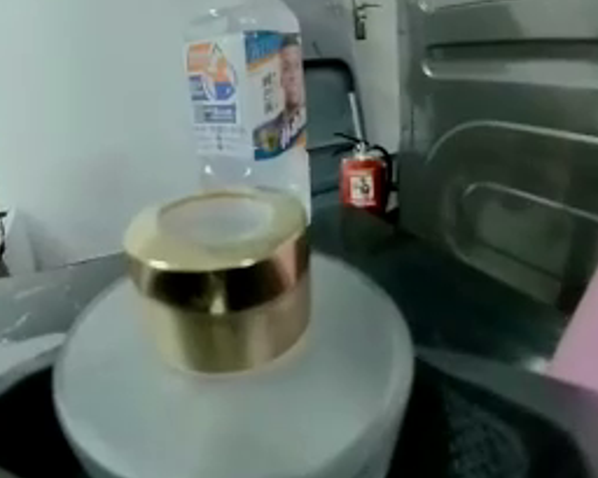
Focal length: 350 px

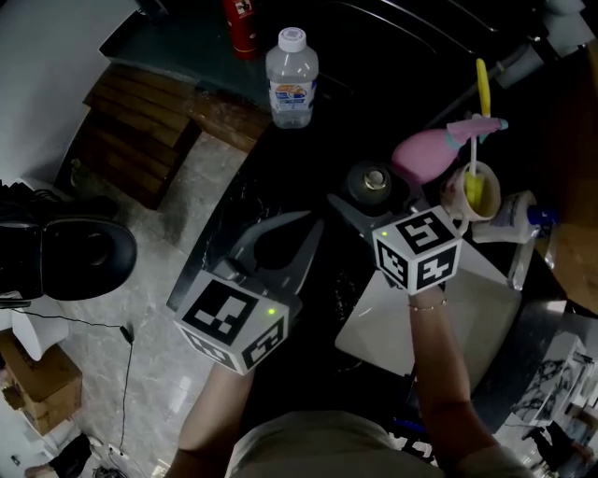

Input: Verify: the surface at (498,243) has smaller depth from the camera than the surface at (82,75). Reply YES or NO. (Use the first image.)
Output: YES
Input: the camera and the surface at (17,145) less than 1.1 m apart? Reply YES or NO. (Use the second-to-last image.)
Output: NO
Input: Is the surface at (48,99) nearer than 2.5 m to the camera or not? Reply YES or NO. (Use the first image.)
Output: YES
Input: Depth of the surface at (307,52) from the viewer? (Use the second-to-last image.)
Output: around 1.68 m
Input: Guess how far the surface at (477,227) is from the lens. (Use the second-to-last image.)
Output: around 0.50 m
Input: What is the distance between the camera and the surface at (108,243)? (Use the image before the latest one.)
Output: around 1.78 m
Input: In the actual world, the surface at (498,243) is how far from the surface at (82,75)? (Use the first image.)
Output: around 1.79 m
